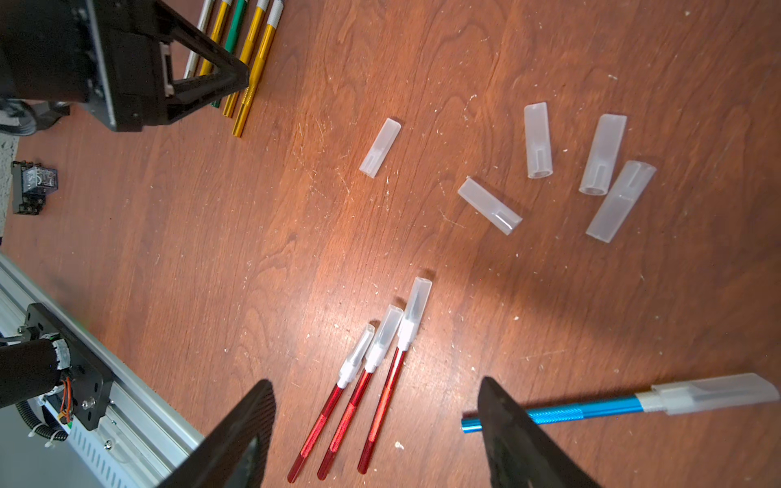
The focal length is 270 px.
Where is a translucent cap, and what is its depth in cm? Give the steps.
Location: (421, 287)
Endpoints: (401, 350), (424, 278)
Apparent size = √((424 − 401)² + (350 − 278)²) = 76 px
Actual size ≈ 4.9 cm
Depth = focal length × actual size / apparent size = 270 × 4.9 / 76 = 17.4 cm
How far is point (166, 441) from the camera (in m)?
0.284
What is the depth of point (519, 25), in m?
0.171
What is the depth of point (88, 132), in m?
0.349
